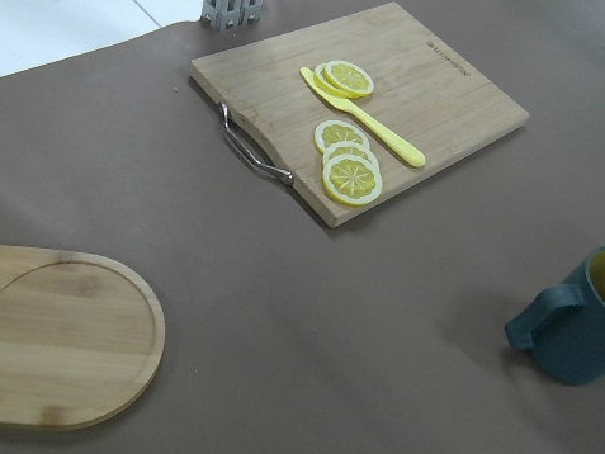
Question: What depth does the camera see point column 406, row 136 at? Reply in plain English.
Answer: It's about 24.9 in away.

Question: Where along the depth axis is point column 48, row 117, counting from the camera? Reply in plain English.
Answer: Maybe 21.3 in.

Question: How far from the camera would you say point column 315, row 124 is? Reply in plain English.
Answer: Estimated at 23.8 in.

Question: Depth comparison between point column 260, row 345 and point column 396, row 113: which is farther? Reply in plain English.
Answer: I'd go with point column 396, row 113.

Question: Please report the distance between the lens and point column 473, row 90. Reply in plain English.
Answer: 28.3 in from the camera.

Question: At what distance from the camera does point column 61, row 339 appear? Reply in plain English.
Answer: About 15.9 in from the camera.

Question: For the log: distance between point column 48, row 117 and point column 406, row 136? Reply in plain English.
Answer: It comes to 14.0 in.

